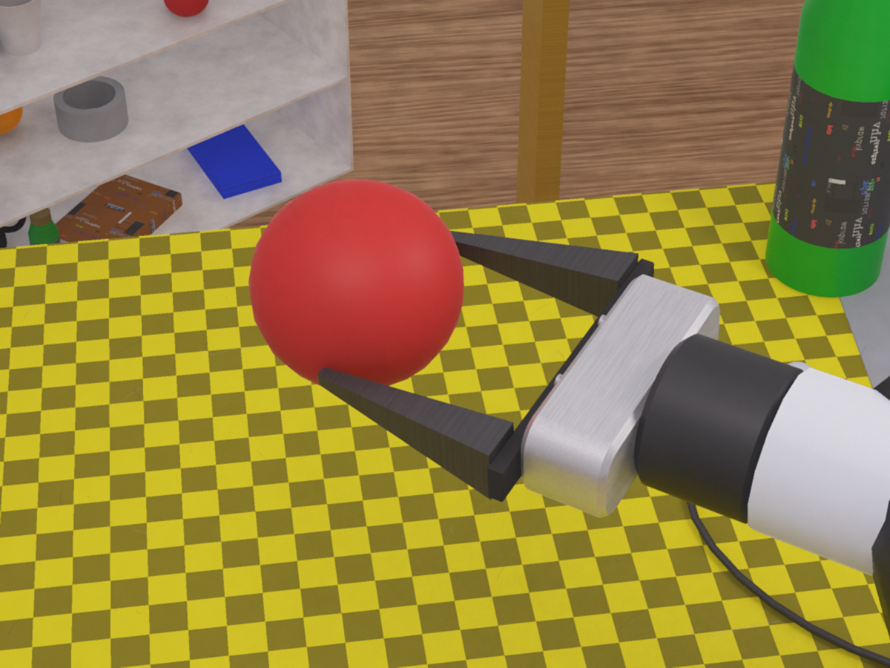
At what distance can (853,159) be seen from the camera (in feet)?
3.586

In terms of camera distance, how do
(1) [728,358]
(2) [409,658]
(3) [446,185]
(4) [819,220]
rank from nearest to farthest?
(1) [728,358]
(2) [409,658]
(4) [819,220]
(3) [446,185]

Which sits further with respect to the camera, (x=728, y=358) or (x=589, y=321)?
(x=589, y=321)

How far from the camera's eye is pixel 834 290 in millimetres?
1160

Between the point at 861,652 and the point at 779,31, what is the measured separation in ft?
7.761

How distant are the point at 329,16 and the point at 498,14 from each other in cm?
58.6

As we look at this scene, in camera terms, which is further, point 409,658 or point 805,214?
point 805,214

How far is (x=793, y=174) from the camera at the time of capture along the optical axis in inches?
44.24

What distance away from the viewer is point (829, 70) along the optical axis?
1062 millimetres

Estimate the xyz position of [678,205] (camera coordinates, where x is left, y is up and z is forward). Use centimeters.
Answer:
(-16.1, 8.9, 124.2)

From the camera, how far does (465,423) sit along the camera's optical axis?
620mm

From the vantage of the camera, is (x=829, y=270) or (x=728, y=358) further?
(x=829, y=270)

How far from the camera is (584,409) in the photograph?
0.612 metres

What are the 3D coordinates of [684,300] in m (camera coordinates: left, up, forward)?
(-0.087, 0.012, 0.649)

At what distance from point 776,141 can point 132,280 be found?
1902mm

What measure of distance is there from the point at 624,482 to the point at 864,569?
0.085 meters

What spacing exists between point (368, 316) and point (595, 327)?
83 millimetres

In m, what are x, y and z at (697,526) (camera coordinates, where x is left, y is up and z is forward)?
(-0.141, -0.108, 1.005)

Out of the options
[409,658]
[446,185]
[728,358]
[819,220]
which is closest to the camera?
[728,358]

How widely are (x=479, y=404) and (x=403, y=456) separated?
0.064 meters

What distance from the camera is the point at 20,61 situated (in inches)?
96.14

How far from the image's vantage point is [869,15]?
1.037 m

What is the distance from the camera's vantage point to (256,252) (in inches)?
26.31
